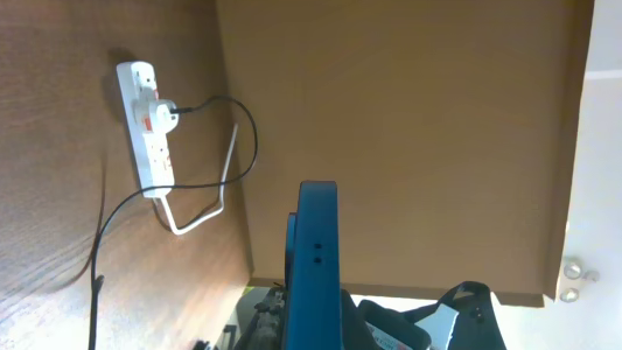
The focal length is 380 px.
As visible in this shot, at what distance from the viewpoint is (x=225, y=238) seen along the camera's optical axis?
35.70 inches

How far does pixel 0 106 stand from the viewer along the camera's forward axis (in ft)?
1.24

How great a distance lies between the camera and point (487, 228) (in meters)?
0.90

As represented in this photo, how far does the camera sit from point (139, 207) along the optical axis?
1.937 feet

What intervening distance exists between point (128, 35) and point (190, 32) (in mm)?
209

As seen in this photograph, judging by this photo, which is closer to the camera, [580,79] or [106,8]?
[106,8]

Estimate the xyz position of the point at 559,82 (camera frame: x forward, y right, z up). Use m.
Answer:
(0.777, 0.520, 0.194)

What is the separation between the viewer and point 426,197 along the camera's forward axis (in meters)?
0.91

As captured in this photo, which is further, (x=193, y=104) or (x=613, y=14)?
(x=613, y=14)

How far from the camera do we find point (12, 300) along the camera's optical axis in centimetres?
38.3

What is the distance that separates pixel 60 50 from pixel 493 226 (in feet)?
2.96

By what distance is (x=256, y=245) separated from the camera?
1066 millimetres

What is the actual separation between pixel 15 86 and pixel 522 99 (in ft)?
2.84

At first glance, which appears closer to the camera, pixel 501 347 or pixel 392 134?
pixel 501 347

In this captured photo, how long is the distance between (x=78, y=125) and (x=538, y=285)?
1015 mm

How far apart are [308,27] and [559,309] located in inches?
102.41

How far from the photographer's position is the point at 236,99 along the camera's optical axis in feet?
3.11

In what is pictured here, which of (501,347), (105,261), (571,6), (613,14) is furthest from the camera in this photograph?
(613,14)

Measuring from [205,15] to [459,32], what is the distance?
54.7 centimetres

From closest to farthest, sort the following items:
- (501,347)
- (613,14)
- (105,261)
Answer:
(501,347) < (105,261) < (613,14)

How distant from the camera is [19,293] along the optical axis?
39.2 centimetres

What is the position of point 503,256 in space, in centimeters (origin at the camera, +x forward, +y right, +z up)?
(91.5, 47.2, -19.9)

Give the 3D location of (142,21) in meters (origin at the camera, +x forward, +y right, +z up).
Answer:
(0.609, -0.270, 0.247)
